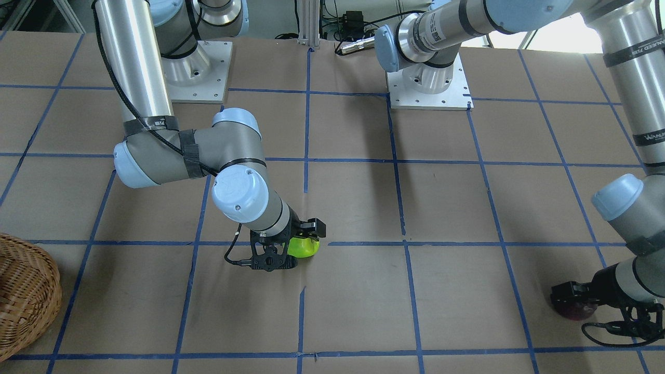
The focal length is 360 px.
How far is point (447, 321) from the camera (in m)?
0.78
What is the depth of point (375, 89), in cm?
110.9
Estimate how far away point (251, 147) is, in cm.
57.5
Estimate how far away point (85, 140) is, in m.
0.96
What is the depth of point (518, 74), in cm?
116.8
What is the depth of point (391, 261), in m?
0.84
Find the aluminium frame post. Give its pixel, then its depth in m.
(309, 35), 1.160 m
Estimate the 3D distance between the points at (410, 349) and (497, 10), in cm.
64.8
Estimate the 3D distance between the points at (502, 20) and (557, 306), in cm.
59.9
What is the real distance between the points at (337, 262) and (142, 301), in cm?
42.8
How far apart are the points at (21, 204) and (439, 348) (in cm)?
101.9
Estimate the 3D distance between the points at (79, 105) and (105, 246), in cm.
47.1
